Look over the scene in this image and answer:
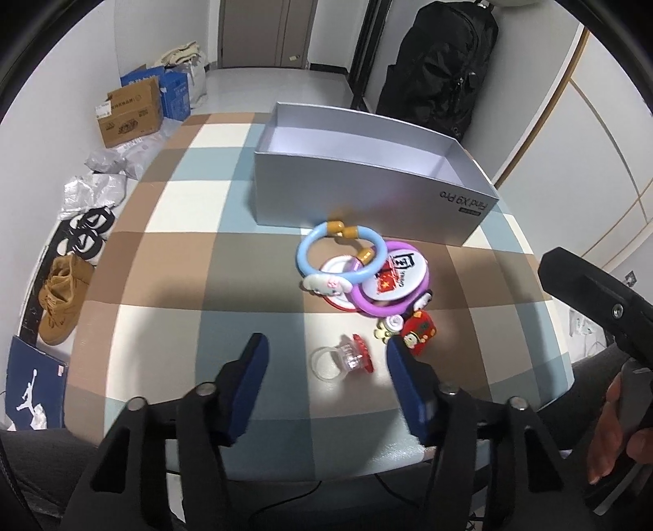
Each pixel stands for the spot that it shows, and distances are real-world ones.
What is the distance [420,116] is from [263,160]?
0.47m

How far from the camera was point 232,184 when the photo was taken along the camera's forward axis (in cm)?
20.2

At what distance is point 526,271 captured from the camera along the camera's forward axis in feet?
0.70

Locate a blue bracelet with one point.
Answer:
[341,255]

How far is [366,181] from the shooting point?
6.04 inches

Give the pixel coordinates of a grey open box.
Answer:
[367,192]

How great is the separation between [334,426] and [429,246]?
15.9cm

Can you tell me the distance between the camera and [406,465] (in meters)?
0.11

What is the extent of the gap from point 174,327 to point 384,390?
13.1cm

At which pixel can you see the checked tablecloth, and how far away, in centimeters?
(172,262), 15.3 centimeters

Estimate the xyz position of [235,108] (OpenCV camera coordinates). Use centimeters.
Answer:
(-51.2, -96.0, 112.1)

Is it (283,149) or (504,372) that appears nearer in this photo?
(504,372)

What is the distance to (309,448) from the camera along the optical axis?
0.362 feet

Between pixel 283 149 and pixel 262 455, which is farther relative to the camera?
pixel 283 149

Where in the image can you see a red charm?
[420,329]

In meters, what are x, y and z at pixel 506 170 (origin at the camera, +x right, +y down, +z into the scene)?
(0.366, -0.218, 0.378)

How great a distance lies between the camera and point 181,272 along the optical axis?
15.0 cm

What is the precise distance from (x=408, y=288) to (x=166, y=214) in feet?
0.62

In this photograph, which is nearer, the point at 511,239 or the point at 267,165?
the point at 267,165

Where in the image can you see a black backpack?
[441, 61]

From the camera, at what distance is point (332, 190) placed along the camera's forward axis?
6.32 inches

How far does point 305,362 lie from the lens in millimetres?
137
